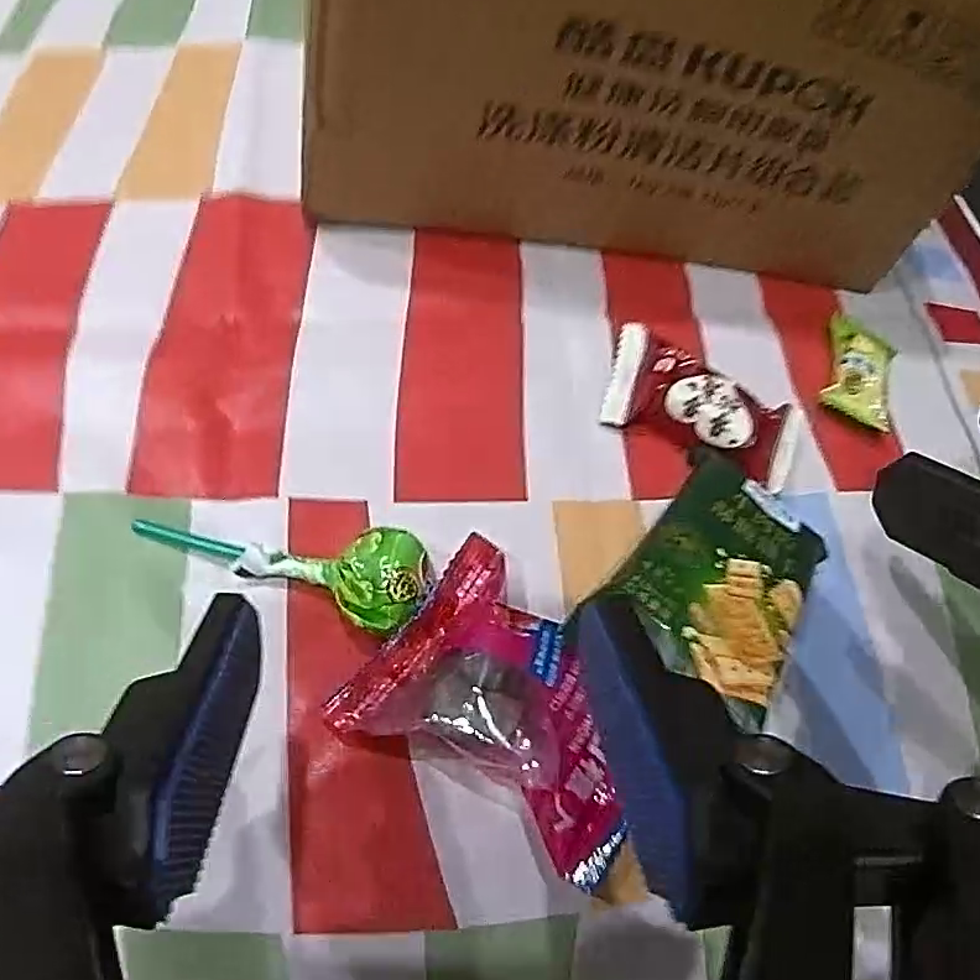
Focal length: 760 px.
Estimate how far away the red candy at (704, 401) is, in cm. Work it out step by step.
Real size ≈ 2.5 cm
Endpoints: (685, 449), (717, 371)
Size in pixels = √((717 - 685)² + (449 - 371)²) = 84 px
Distance from the camera = focal length × real size / size in pixels = 760 × 2.5 / 84 = 22.6 cm
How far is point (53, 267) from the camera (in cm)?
23.3
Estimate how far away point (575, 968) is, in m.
0.143
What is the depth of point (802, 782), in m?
0.069
